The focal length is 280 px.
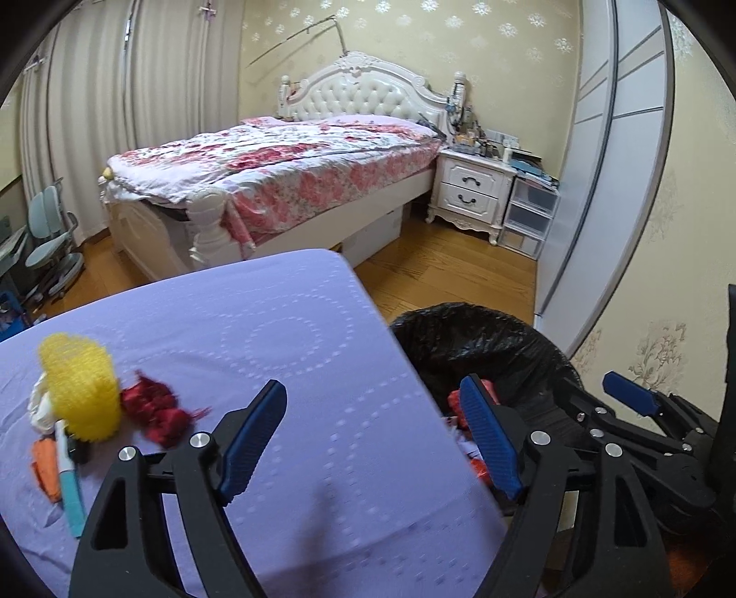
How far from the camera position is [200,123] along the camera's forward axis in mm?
2094

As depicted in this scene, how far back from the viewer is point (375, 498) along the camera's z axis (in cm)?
12.4

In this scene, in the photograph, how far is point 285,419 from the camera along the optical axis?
15.7cm

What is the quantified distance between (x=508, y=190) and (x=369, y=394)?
1839mm

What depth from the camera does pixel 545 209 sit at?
60.08 inches

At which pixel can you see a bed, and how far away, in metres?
(294, 175), 0.756 metres

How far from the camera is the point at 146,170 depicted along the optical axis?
773mm

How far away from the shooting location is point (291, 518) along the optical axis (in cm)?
11.2

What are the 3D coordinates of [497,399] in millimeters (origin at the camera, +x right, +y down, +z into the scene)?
(176, 124, 346)

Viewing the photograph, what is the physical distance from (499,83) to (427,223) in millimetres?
1317

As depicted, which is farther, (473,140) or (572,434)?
(473,140)

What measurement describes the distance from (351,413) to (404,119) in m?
2.310

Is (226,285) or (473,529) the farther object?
(226,285)

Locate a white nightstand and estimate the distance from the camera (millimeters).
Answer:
(474, 186), 1649 millimeters

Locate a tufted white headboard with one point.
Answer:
[368, 94]

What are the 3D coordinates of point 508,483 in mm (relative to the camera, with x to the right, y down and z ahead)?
(40, 50, 63)

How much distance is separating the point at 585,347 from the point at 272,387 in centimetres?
66.1

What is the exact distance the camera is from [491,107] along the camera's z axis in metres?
1.596

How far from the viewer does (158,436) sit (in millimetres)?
123

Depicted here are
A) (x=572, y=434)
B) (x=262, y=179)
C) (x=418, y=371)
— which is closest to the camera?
(x=572, y=434)

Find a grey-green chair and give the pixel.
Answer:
(50, 244)
